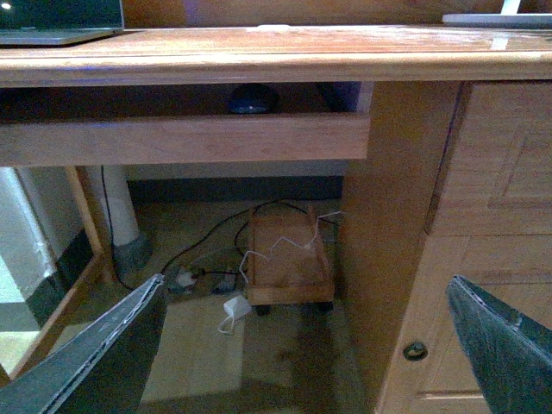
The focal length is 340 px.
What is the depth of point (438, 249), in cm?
47.4
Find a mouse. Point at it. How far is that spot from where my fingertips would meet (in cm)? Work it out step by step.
Where the fingertips would meet: pixel (303, 288), depth ≈ 10.0 cm
Mouse: pixel (253, 99), depth ≈ 36.4 cm
Forward = object depth - fingertip depth = 36.4 - 10.0 = 26.4 cm
Right of the fingertips ≈ -3.2 cm
Down from the fingertips ≈ -14.1 cm
Straight-line distance = sqrt(forward^2 + right^2 + down^2) = sqrt(26.4^2 + (-3.2)^2 + (-14.1)^2) = 30.1 cm
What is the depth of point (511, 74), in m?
0.333
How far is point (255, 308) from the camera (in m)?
1.133
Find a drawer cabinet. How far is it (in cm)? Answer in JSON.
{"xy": [500, 172], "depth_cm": 40.8}
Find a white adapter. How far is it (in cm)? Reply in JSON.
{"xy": [235, 308], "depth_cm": 113.2}
